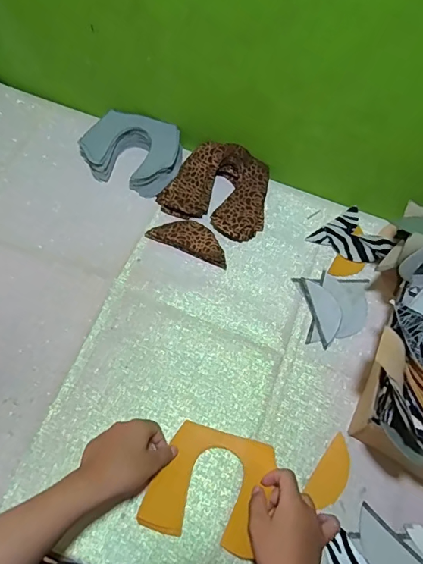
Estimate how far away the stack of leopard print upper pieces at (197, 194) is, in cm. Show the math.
Edge pixels: (165, 187), (263, 229)
Real span ≈ 16.9 cm
Span in the image = √((263 - 165)² + (229 - 187)²) = 107 px
Focal length ≈ 440 px
Distance = focal length · real span / span in the image = 440 · 16.9 / 107 = 69.5 cm
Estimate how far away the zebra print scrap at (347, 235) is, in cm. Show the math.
Edge pixels: (332, 220), (377, 263)
Real span ≈ 9.8 cm
Span in the image = √((377 - 332)² + (263 - 220)²) = 62 px
Distance = focal length · real span / span in the image = 440 · 9.8 / 62 = 69.5 cm
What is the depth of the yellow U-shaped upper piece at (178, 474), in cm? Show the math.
Edge pixels: (136, 516), (252, 553)
Real span ≈ 14.5 cm
Span in the image = √((252 - 136)² + (553 - 516)²) = 122 px
Distance = focal length · real span / span in the image = 440 · 14.5 / 122 = 52.3 cm
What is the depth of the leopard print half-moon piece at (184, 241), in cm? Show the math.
Edge pixels: (146, 231), (226, 265)
Real span ≈ 13.3 cm
Span in the image = √((226 - 146)² + (265 - 231)²) = 87 px
Distance = focal length · real span / span in the image = 440 · 13.3 / 87 = 67.3 cm
